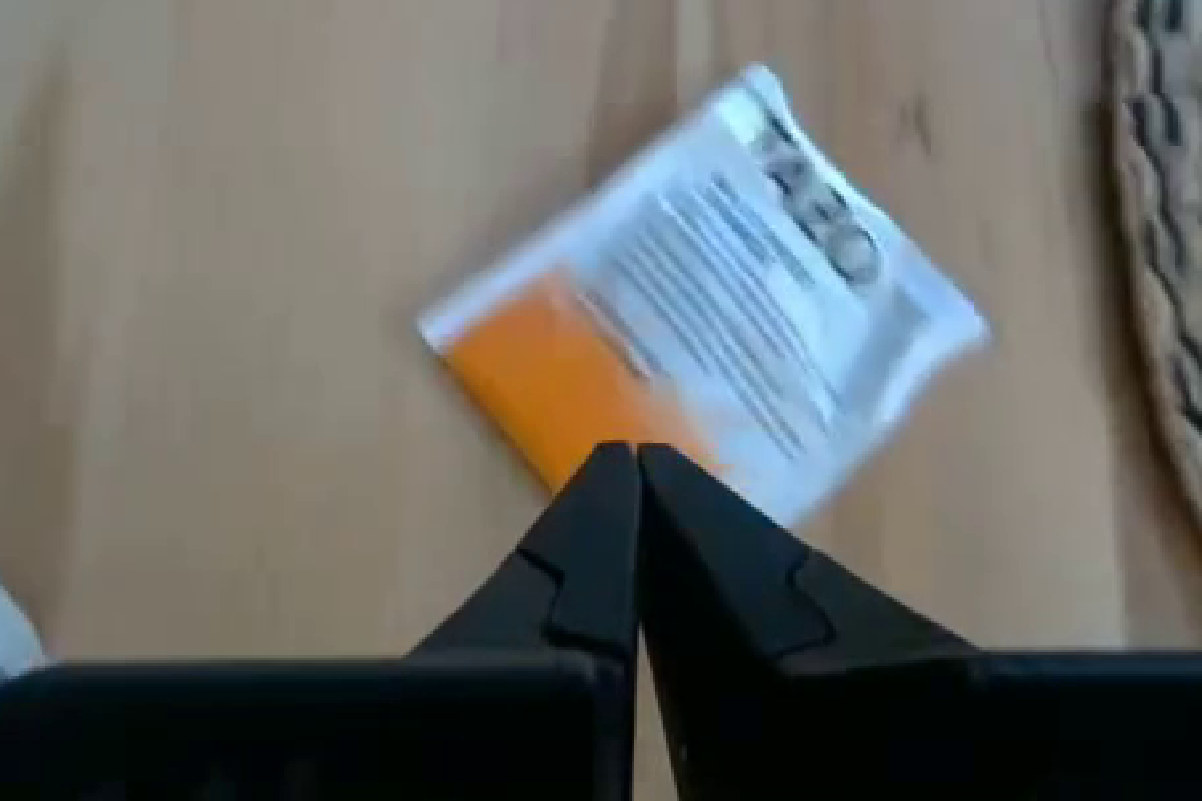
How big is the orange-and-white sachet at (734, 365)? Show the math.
True span ≈ 6.7 cm
Endpoints: (590, 195), (838, 489)
Span in the image = √((838 − 590)² + (489 − 195)²) = 385 px
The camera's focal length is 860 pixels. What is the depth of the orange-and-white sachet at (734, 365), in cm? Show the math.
Depth = focal length × true span ÷ span in the image = 860 × 6.7 ÷ 385 = 15.0 cm
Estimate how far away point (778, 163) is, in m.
0.158
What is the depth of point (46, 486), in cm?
12.5
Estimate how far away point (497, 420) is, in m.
0.139
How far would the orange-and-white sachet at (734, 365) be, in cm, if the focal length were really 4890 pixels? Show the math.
Depth = focal length × true span ÷ span in the image = 4890 × 6.7 ÷ 385 = 85.1 cm
